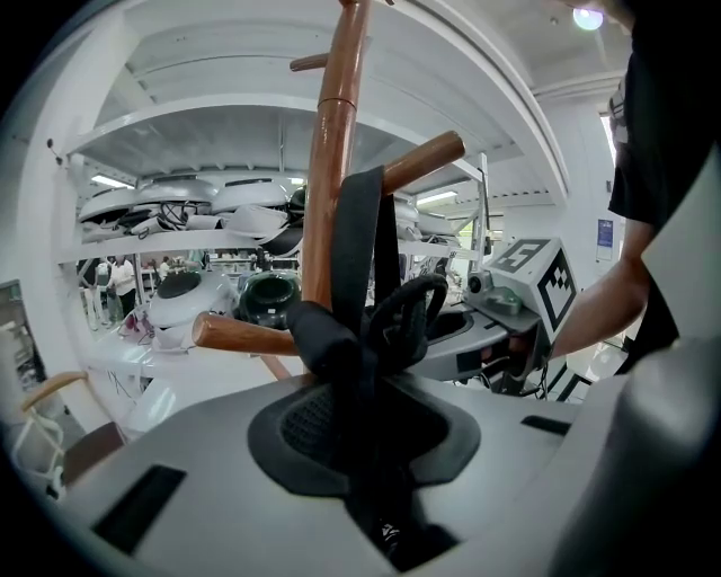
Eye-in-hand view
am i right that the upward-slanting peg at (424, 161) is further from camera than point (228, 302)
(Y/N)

N.

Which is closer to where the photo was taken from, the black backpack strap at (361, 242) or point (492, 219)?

The black backpack strap at (361, 242).

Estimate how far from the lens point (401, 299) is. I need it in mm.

94 mm.

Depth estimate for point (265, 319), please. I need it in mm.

597 mm.

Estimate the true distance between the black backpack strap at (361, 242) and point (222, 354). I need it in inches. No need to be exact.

28 in.

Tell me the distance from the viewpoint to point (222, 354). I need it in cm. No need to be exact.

51 cm.

